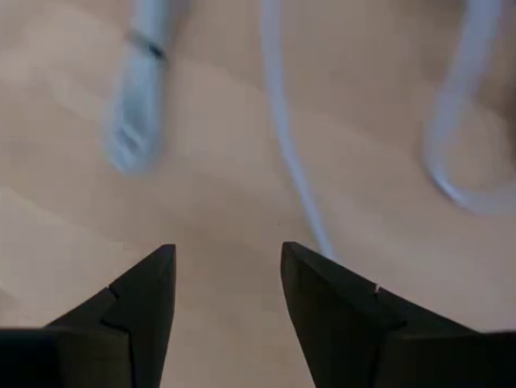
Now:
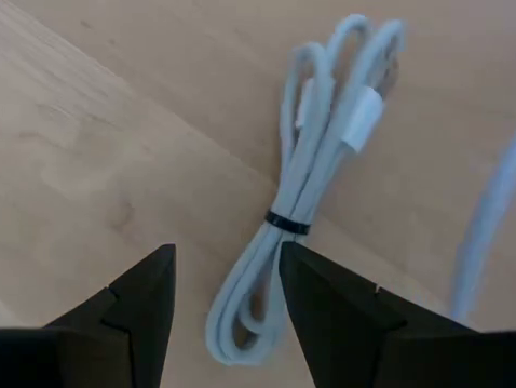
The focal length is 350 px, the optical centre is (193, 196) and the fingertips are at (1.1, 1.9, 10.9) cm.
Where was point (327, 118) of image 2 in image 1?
out of view
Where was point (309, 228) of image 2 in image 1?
[164, 53]
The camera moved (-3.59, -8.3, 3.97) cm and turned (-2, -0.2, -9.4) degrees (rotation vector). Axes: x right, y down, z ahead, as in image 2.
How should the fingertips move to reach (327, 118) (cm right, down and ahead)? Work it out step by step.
Match in image 1: out of view, so can't triangulate
Estimated depth ≈ 10.9 cm
Right of the camera = (x - centre x) × depth / focal length = (327 - 193) × 10.9 / 350 = 4.2 cm
Down from the camera = (y - centre y) × depth / focal length = (118 - 196) × 10.9 / 350 = -2.4 cm
From the fingertips = (right, down, depth) - fingertips = (4.2, -2.4, 10.9) - (1.1, 1.9, 10.9) = (3.1, -4.3, 0.0) cm
Would closing now pinch that exact spot? no
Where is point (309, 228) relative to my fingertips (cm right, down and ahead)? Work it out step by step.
Match in image 1: (164, 53)
Lens distortion: small
Without the rotation = (164, 53) rotated by (2, 0.2, 9.4) degrees = (190, 36)
Disparity in y = 36 - 228 = -192 px
Pixels from centre = 36 - 196 = -160 px
Depth = (focal length × move down - pixels from centre × move ahead) / disparity = (350 × (-8.3) - (-160) × 3.97) / (-192) = (-2905 - (-635.2)) / (-192) = -2269.8 / (-192) = 11.8 cm
Right of the camera = (x - centre x) × depth / focal length = (309 - 193) × 11.8 / 350 = 3.9 cm
Down from the camera = (y - centre y) × depth / focal length = (228 - 196) × 11.8 / 350 = 1.1 cm
From the fingertips = (right, down, depth) - fingertips = (3.9, 1.1, 11.8) - (1.1, 1.9, 10.9) = (2.8, -0.8, 0.9) cm
Would closing now pinch that exact spot? maybe
